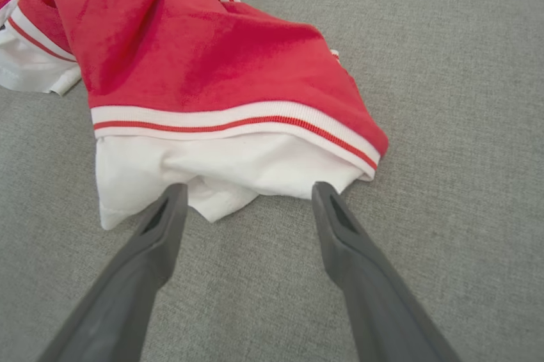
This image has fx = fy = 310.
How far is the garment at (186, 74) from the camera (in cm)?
16.8
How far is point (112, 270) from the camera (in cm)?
7.1
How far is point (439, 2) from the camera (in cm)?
21.7
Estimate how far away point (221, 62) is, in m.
0.166
